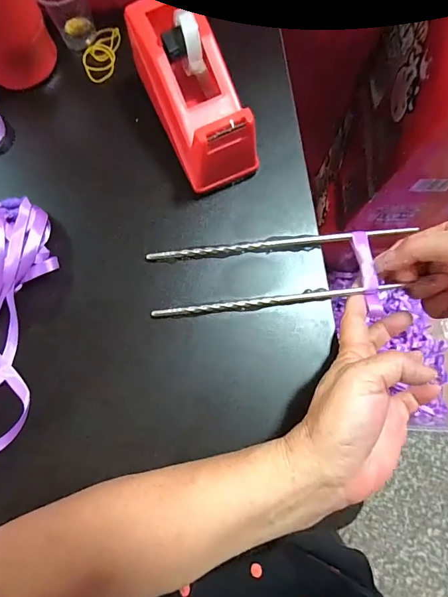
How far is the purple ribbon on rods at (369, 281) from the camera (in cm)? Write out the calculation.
Edge pixels: (358, 231), (378, 320)
Physical size ≈ 7.3 cm
Apparent size = √((378 - 358)² + (320 - 231)²) = 91 px
Focal length ≈ 380 px
Distance from the camera = focal length × physical size / apparent size = 380 × 7.3 / 91 = 30.5 cm
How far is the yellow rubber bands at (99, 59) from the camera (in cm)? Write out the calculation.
Edge pixels: (108, 27), (94, 83)
Physical size ≈ 5.9 cm
Apparent size = √((108 - 94)² + (83 - 27)²) = 58 px
Distance from the camera = focal length × physical size / apparent size = 380 × 5.9 / 58 = 38.7 cm
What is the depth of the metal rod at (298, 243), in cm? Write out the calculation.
Edge pixels: (146, 258), (418, 229)
Physical size ≈ 23.0 cm
Apparent size = √((418 - 146)² + (258 - 229)²) = 274 px
Distance from the camera = focal length × physical size / apparent size = 380 × 23.0 / 274 = 31.9 cm
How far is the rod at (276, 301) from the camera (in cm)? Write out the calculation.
Edge pixels: (151, 313), (404, 287)
Physical size ≈ 20.6 cm
Apparent size = √((404 - 151)² + (313 - 287)²) = 254 px
Distance from the camera = focal length × physical size / apparent size = 380 × 20.6 / 254 = 30.8 cm
